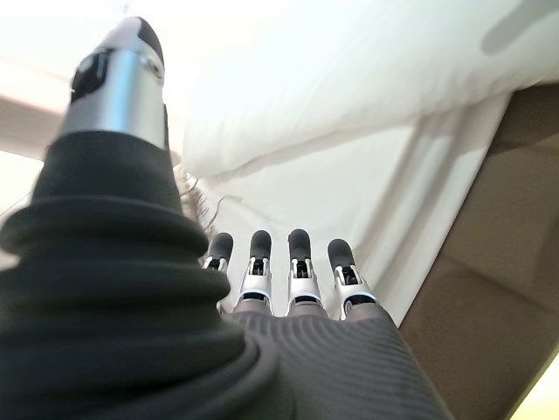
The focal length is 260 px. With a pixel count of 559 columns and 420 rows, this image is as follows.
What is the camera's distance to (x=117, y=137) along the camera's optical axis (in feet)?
0.193

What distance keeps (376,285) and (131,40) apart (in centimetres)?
51.1

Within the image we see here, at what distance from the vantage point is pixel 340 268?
15.1 centimetres

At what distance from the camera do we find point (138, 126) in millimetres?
63

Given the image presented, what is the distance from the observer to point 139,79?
0.068m

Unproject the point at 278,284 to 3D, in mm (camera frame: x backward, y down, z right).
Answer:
(-557, 151, 46)

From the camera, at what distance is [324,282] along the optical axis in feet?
1.530

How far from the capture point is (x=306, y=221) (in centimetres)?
52.5

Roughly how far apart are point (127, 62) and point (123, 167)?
3.1cm

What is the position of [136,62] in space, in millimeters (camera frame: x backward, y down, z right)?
(-69, -41, -32)

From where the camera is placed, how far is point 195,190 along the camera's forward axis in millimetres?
1214

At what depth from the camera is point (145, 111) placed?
66mm

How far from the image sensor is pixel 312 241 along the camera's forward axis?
0.504 m

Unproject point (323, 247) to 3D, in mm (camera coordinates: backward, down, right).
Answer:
(-479, 61, 124)

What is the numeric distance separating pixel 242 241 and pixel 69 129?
68.1cm
